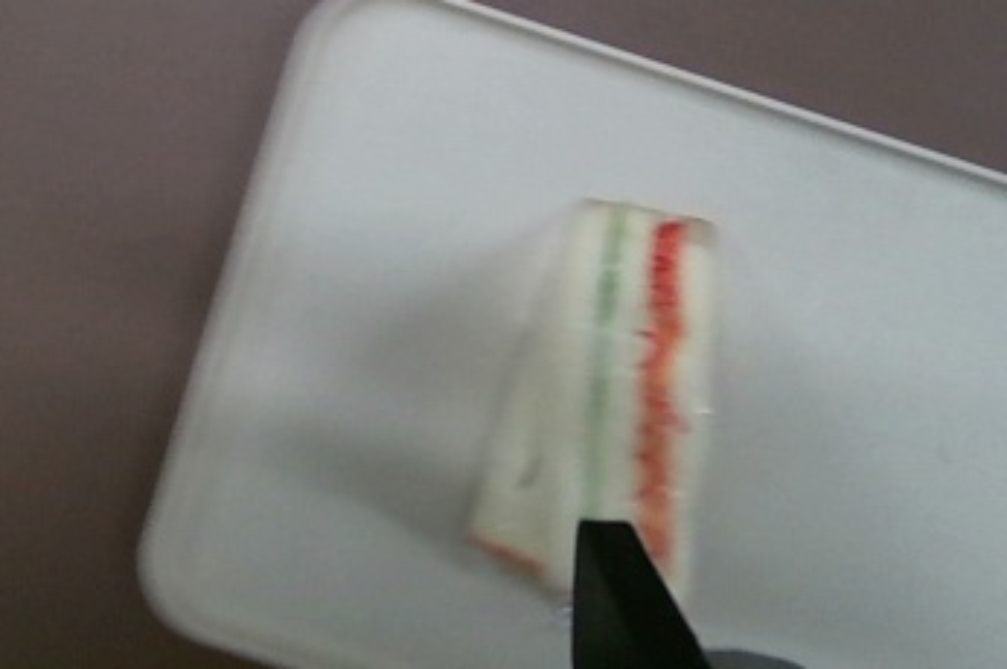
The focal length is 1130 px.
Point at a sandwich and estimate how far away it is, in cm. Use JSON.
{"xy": [606, 391], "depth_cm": 42.2}
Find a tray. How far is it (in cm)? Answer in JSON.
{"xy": [985, 431], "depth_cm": 41.9}
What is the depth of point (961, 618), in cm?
42.6
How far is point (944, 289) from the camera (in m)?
0.415
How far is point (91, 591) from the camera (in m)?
0.451
